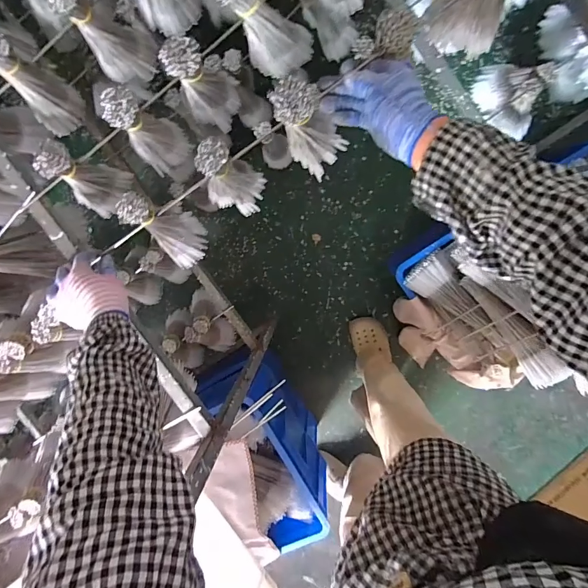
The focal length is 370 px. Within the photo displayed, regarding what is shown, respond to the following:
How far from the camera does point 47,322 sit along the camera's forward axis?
1.813ft

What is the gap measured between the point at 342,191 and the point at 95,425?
40.03 inches

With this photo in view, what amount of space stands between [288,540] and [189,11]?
1.11 m

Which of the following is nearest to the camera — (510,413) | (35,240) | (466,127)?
(466,127)

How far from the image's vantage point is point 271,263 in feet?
4.09

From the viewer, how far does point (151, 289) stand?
3.363 feet

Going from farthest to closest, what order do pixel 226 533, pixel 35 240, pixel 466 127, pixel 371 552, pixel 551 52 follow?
pixel 551 52, pixel 226 533, pixel 35 240, pixel 371 552, pixel 466 127

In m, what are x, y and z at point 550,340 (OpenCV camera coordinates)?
(0.211, 0.038, 0.326)

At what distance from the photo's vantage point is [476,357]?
98.7cm

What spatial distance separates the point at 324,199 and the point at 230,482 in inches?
33.36

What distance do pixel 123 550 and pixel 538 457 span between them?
139.4cm

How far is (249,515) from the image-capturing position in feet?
2.74

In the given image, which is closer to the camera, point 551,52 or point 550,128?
point 551,52

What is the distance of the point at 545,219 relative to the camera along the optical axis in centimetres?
31.7

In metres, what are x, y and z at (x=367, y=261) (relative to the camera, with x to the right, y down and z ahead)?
(0.232, -0.105, 1.212)

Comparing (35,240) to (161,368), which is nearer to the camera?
(161,368)

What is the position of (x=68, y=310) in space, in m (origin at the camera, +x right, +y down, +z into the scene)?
(-0.310, 0.023, 0.485)

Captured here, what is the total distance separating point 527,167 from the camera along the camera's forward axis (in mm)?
332

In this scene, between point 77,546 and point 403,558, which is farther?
point 403,558

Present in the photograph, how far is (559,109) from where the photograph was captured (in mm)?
1039

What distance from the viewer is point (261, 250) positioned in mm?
1240

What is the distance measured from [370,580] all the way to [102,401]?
423mm

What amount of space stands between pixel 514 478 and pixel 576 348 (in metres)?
1.25
